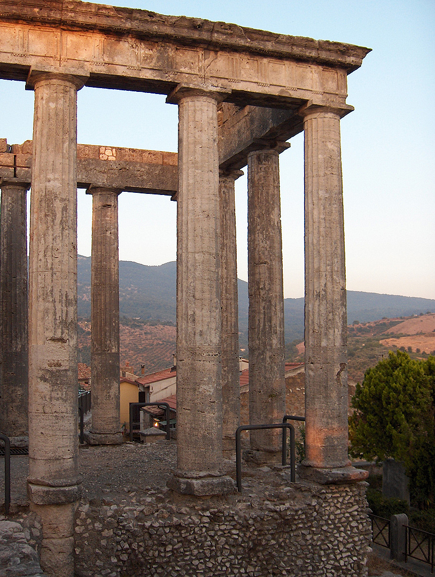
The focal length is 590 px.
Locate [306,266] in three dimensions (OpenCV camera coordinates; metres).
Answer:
(1.75, -0.44, 11.70)

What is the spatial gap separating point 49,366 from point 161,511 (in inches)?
117

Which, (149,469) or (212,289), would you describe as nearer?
(212,289)

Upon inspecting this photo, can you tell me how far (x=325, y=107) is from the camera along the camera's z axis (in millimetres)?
11766

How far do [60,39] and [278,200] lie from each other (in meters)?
6.06

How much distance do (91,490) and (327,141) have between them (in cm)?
792

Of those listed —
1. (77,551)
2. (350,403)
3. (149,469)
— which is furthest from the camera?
(350,403)

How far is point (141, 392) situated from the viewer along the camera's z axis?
127ft

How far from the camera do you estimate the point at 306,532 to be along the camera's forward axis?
1052 cm

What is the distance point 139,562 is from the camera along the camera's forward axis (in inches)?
366

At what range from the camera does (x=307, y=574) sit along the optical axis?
10344 millimetres

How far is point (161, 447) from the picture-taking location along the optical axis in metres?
15.4

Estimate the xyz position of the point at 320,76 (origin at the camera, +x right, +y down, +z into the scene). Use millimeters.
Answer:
(2062, -4225, 11852)

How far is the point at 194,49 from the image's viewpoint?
10.9 metres

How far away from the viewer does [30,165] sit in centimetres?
1584

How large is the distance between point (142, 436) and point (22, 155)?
901cm

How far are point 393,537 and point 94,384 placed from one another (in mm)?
9578

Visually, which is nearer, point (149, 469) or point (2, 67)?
point (2, 67)

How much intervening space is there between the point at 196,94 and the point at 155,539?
25.2 feet

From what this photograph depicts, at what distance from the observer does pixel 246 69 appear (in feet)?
37.0

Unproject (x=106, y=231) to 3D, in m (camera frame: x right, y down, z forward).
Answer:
(-3.02, -1.56, 16.11)

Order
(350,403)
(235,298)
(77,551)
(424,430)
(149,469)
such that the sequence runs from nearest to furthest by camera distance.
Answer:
(77,551), (149,469), (235,298), (424,430), (350,403)
